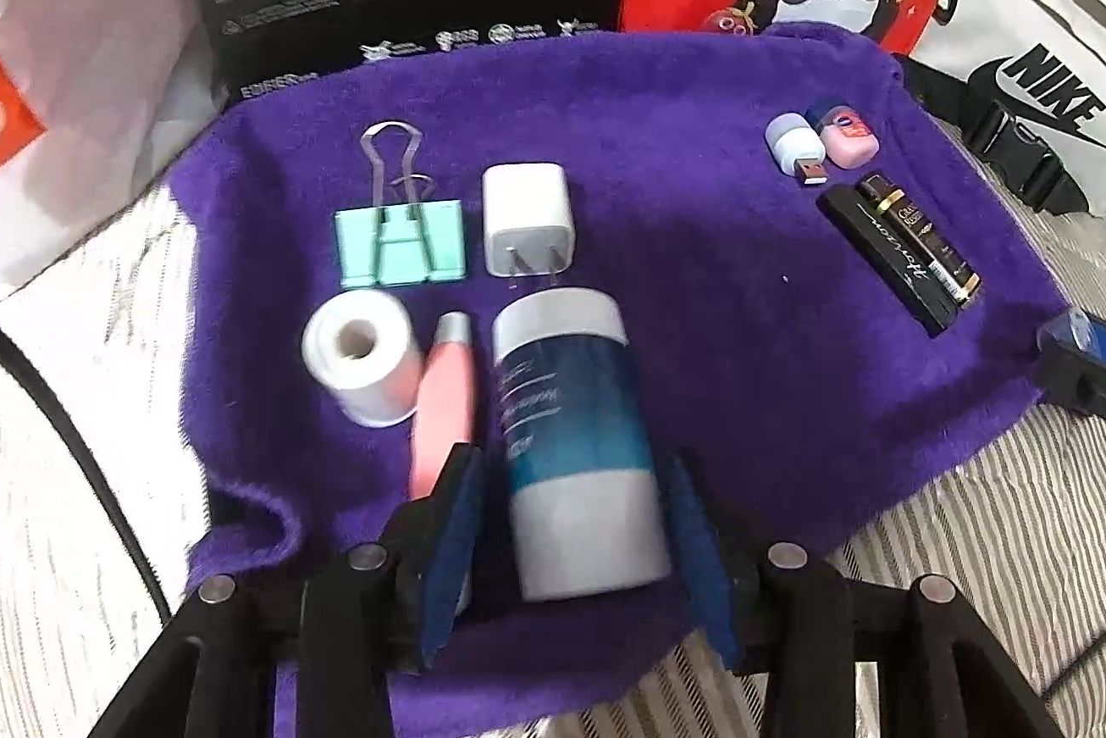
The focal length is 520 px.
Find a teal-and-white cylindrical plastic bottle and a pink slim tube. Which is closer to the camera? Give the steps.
Teal-and-white cylindrical plastic bottle: pixel (581, 441), depth ~ 11.5 cm
Pink slim tube: pixel (441, 407), depth ~ 13.7 cm
Compare the depths: 11.5 < 13.7
Closer to the camera: teal-and-white cylindrical plastic bottle
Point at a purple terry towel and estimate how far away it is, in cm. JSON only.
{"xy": [695, 263], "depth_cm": 18.6}
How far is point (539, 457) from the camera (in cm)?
11.3
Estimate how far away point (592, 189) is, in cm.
19.8
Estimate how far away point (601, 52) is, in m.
0.204
